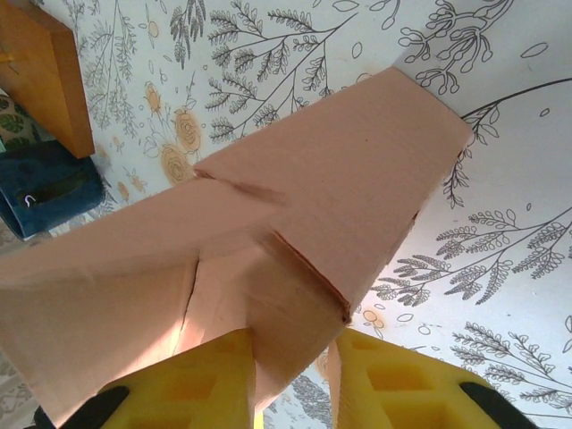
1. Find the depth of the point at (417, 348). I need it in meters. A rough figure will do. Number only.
0.19
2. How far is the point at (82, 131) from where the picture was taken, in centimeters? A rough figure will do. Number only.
33
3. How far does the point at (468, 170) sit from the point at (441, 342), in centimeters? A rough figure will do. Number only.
10
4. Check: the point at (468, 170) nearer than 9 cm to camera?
no
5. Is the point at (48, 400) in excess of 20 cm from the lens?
no
